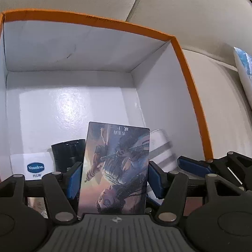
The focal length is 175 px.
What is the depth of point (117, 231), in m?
0.05
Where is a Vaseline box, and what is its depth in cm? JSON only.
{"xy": [33, 166], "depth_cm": 19.3}
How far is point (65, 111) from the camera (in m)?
0.23
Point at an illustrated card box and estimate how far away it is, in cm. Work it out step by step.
Position in the image: (116, 169)
Endpoints: (82, 168), (147, 174)
Size in pixels = sqrt((147 - 82)^2 + (174 - 168)^2) = 65 px
Real size ≈ 4.9 cm
Depth = focal length * real size / size in pixels = 175 * 4.9 / 65 = 13.2 cm
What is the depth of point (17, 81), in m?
0.21
